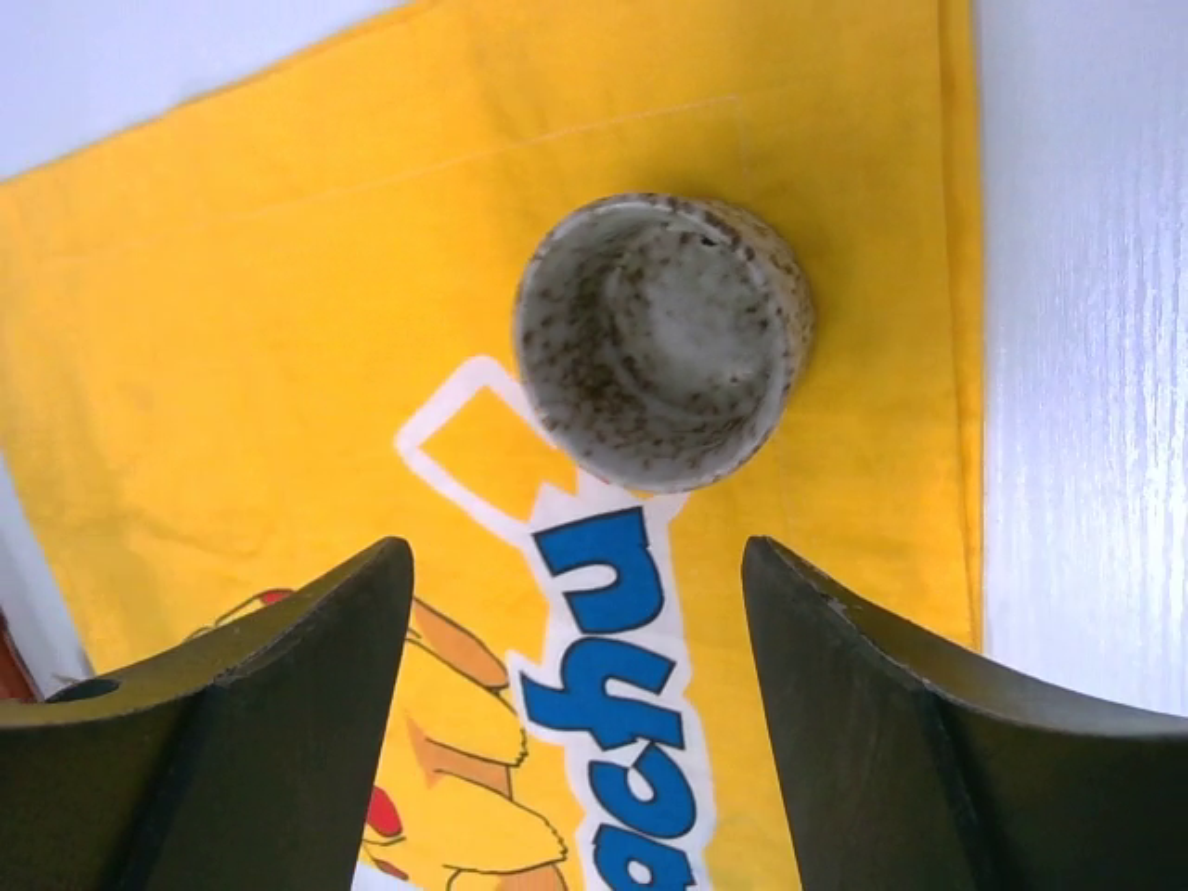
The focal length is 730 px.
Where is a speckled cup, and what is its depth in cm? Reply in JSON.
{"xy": [665, 310], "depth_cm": 19.9}
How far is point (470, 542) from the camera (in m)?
0.28
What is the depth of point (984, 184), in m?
0.16
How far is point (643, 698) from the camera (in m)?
0.26
